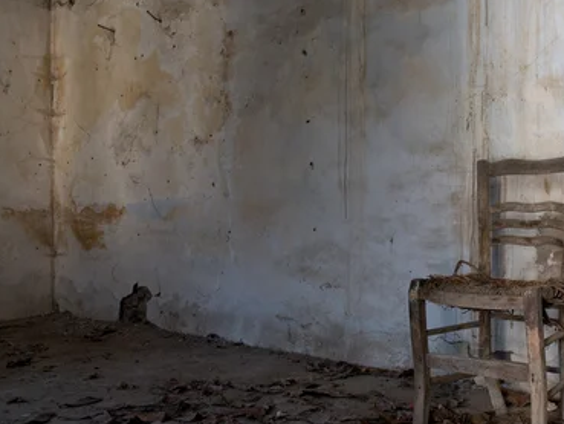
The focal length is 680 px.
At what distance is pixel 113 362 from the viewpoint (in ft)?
13.4

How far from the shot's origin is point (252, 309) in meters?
4.29

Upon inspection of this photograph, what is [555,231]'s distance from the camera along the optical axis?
9.29 ft

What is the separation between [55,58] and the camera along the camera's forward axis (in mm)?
5673

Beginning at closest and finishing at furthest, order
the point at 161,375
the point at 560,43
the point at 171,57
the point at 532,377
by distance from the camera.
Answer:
the point at 532,377, the point at 560,43, the point at 161,375, the point at 171,57

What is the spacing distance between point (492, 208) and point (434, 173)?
541mm

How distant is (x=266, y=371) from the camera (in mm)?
3739

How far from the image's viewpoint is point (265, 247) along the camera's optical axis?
13.8 ft

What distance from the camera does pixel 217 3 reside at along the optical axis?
4.46 m

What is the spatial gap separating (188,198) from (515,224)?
2468 mm

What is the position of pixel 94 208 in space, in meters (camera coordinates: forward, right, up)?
(5.38, -1.44, 0.02)

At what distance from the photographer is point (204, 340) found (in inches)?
177

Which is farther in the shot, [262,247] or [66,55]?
[66,55]

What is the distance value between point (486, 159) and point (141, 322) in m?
2.89

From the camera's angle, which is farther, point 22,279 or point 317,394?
point 22,279

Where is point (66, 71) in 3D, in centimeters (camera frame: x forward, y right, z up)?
(559, -172, 113)

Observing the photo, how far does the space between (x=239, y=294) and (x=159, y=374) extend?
0.80m

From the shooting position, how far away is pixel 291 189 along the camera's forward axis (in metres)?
4.07

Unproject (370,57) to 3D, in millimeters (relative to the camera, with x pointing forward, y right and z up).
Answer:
(3664, 486, 846)

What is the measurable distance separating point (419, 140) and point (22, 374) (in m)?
2.51

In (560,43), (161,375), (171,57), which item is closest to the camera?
(560,43)

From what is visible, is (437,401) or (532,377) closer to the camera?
(532,377)

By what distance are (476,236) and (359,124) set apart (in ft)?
3.02
